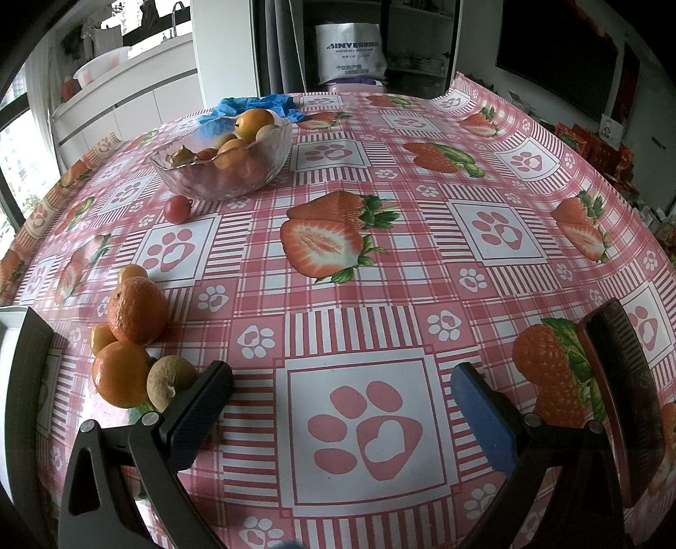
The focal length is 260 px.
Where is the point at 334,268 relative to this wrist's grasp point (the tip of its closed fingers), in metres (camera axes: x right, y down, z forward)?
(-0.003, -0.047, 0.019)

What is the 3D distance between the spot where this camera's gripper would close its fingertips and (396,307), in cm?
3.9

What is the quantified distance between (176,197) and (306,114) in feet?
0.872

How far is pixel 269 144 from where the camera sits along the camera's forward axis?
6.91 inches

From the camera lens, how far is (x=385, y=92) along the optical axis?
95.6cm

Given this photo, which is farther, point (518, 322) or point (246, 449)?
point (518, 322)

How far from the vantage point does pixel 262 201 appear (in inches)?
7.52

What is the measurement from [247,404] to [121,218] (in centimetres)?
24.0

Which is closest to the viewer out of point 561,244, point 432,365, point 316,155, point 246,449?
point 246,449

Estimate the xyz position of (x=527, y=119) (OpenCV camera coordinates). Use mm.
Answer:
(254, -231, 229)

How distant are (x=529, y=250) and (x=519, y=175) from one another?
0.465 ft

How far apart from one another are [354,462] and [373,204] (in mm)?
166

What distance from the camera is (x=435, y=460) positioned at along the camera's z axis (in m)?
0.088

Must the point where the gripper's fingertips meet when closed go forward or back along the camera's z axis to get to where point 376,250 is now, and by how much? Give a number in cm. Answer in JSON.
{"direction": "forward", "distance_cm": 2.8}

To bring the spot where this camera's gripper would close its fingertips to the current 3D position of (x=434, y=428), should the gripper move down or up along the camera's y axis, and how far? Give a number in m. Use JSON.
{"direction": "down", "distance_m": 0.026}

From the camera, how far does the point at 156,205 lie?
0.200m

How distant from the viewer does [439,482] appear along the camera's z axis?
82mm

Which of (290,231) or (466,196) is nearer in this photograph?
(290,231)

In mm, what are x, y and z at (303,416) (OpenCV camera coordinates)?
(-16, 54, 102)

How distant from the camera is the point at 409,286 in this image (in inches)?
5.59

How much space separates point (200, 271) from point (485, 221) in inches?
8.35

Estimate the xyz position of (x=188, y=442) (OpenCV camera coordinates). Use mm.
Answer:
(-50, 51, 64)

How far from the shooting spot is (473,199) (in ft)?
0.651

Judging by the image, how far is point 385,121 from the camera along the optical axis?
1.029 feet

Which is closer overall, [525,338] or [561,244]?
[525,338]

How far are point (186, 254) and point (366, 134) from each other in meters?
0.247

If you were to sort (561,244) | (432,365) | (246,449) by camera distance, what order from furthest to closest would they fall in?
(561,244)
(432,365)
(246,449)
